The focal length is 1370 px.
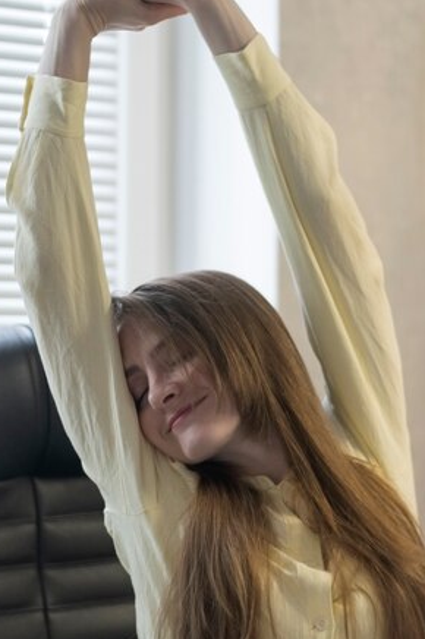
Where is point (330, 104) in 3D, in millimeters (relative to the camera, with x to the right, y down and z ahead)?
(191, -347, 2221)

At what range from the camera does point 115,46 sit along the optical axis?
241 cm

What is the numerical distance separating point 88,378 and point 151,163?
43.1 inches

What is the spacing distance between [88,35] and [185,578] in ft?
1.86

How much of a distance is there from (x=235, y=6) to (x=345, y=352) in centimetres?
40

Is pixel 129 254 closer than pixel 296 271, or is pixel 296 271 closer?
pixel 296 271

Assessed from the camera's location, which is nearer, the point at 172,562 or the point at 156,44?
the point at 172,562

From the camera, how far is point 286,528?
137 centimetres

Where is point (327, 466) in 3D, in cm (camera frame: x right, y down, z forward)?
(12, 15, 139)

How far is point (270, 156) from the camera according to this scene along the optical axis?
1.50 metres

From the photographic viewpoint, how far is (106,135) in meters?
2.40

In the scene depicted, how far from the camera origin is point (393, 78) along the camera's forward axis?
2326mm

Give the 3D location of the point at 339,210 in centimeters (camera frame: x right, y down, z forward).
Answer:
(14, -12, 150)

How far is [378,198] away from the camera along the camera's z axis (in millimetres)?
2304

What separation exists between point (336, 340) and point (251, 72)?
304 mm

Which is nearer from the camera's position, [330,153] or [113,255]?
[330,153]

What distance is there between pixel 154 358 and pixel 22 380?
361mm

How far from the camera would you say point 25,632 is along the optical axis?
168 centimetres

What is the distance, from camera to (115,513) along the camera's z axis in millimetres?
1407

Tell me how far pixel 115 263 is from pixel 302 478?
1.09 meters

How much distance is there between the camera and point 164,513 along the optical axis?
138cm
